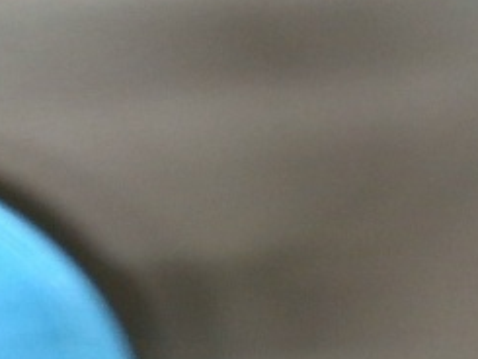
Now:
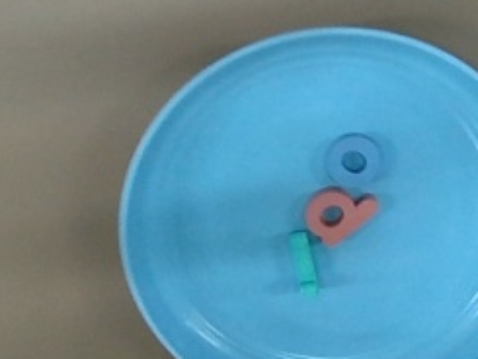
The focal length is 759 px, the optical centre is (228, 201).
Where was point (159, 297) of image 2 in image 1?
out of view
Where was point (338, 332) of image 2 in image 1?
out of view
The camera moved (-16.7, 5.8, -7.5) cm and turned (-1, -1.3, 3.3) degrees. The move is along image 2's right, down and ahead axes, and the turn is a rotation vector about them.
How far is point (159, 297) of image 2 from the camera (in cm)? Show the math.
In image 1: out of view, so can't triangulate
Estimated depth ≈ 36.7 cm
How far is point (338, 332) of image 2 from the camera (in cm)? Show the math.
In image 1: out of view, so can't triangulate
Estimated depth ≈ 38.4 cm
